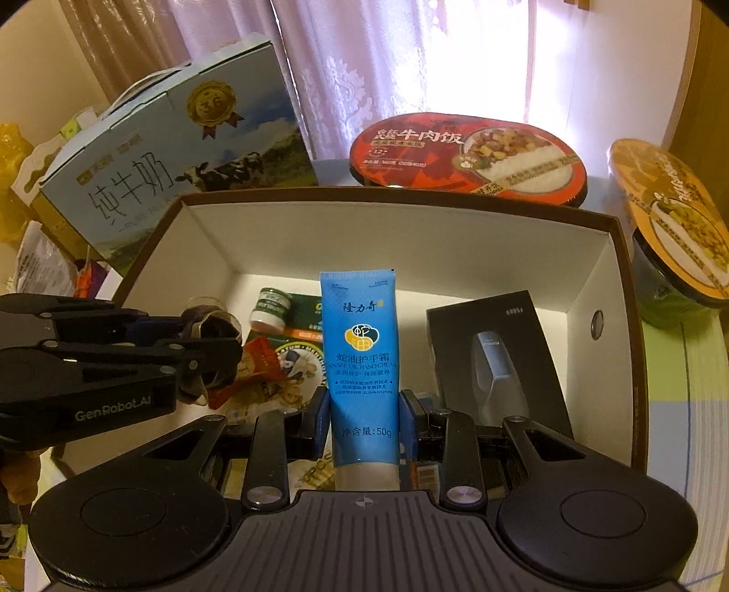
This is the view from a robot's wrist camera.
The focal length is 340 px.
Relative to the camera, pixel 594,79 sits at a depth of 40.5 cm.
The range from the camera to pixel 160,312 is 25.3 cm.
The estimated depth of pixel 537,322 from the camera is 20.8 cm.
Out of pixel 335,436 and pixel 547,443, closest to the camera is pixel 547,443.
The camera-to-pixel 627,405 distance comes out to 12.2 cm.
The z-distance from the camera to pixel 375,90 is 96.3 cm.
